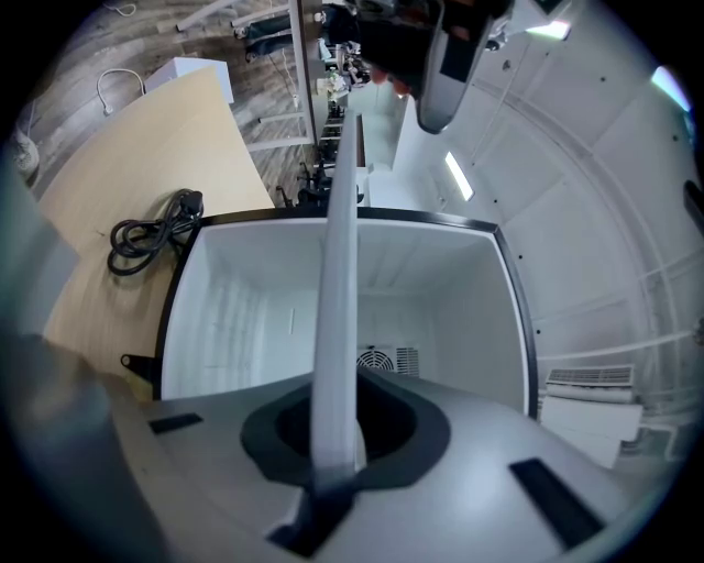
(1) Point 482,173 nearer to the lens than point 221,324? True or false?
Solution: false
(2) I'm trying to tell which is farther from the camera, point 213,387 or point 250,373.
Solution: point 250,373
(3) point 435,144 further than 550 cm from cam
True or false?
Solution: false
